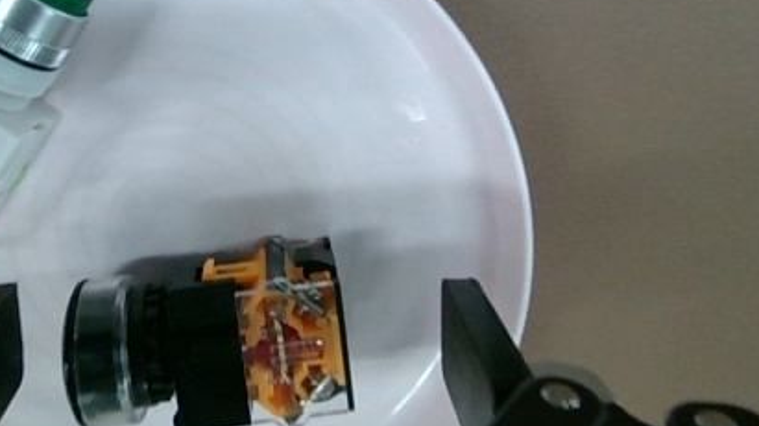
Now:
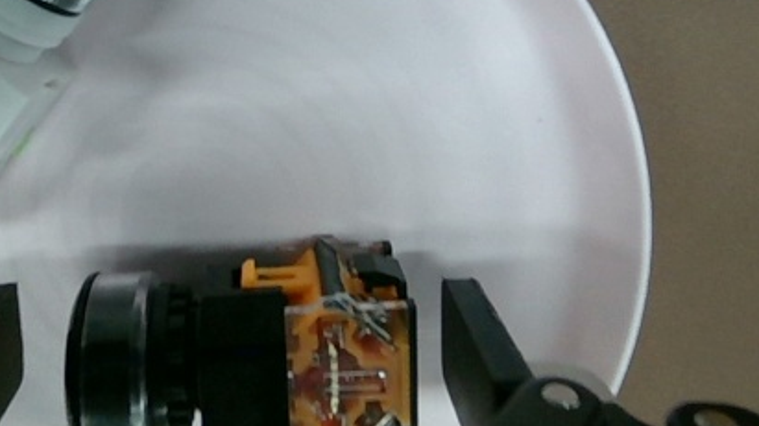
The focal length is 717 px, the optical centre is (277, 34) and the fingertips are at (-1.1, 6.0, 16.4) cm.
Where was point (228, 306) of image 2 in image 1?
[191, 296]
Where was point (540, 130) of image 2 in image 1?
[441, 135]
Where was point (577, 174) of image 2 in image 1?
[471, 166]
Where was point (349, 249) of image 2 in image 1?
[294, 245]
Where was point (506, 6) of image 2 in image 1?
[404, 37]
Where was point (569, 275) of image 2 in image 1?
[473, 250]
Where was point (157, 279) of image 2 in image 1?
[135, 280]
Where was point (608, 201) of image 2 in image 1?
[496, 189]
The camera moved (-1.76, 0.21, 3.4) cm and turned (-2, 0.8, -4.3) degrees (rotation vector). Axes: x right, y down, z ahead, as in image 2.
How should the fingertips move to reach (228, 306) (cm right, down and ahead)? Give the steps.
Match in image 1: (191, 296)
Lens distortion: small
Corrected for the turn = (191, 296) rotated by (2, -0.8, 4.3) degrees = (164, 261)
Parallax in x = 164 - 228 = -64 px
Pixels from centre = 164 - 277 = -113 px
Depth = (focal length · move right - pixels from centre · move ahead) / parallax = (717 · (-1.76) - (-113) · 3.4) / (-64) = (-1261.92 - (-384.2)) / (-64) = -877.72 / (-64) = 13.7 cm
Right of the camera = (x - centre x) · depth / focal length = (228 - 277) · 13.7 / 717 = -0.9 cm
Down from the camera = (y - centre y) · depth / focal length = (306 - 34) · 13.7 / 717 = 5.2 cm
Offset = (right, down, depth) - fingertips = (-0.9, 5.2, 13.7) - (-1.1, 6.0, 16.4) = (0.2, -0.8, -2.7) cm
Between the fingers? maybe
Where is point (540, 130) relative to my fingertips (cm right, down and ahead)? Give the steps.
Match in image 1: (441, 135)
Lens distortion: small
Corrected for the turn = (441, 135) rotated by (2, -0.8, 4.3) degrees = (423, 121)
Parallax in x = 423 - 540 = -117 px
Pixels from centre = 423 - 277 = 146 px
Depth = (focal length · move right - pixels from centre · move ahead) / parallax = (717 · (-1.76) - 146 · 3.4) / (-117) = (-1261.92 - 496.4) / (-117) = -1758.32 / (-117) = 15.0 cm
Right of the camera = (x - centre x) · depth / focal length = (540 - 277) · 15.0 / 717 = 5.5 cm
Down from the camera = (y - centre y) · depth / focal length = (130 - 34) · 15.0 / 717 = 2.0 cm
Offset = (right, down, depth) - fingertips = (5.5, 2.0, 15.0) - (-1.1, 6.0, 16.4) = (6.6, -4.0, -1.4) cm
Between the fingers? no
